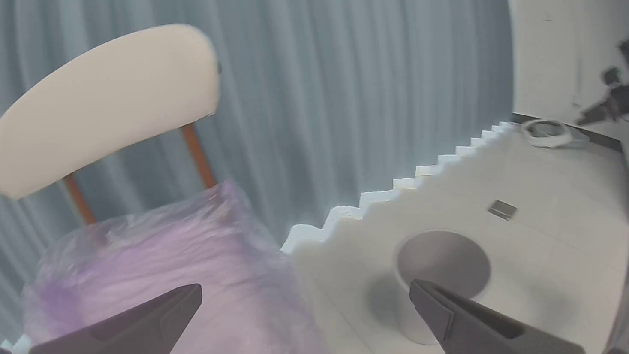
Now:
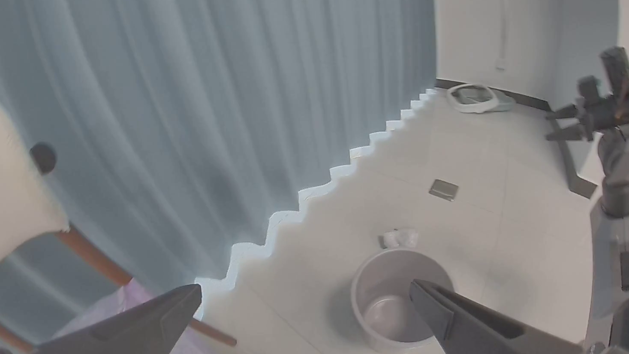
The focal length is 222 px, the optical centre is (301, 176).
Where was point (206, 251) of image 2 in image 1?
[274, 216]
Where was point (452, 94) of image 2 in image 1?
[526, 128]
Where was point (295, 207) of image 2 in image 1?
[356, 204]
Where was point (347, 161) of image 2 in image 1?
[412, 174]
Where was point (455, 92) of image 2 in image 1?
[529, 127]
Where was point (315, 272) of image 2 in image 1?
[364, 260]
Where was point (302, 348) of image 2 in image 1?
[336, 320]
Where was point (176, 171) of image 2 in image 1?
[266, 143]
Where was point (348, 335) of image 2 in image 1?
[382, 318]
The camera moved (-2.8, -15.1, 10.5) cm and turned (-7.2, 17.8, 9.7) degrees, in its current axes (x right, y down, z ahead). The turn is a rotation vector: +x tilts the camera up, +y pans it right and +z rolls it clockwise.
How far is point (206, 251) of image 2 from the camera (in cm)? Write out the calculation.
In image 1: (274, 216)
Lens distortion: too large to triangulate
Estimated depth ≈ 64.4 cm
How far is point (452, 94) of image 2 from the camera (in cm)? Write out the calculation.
In image 1: (526, 128)
Lens distortion: too large to triangulate
Estimated depth ≈ 168.4 cm
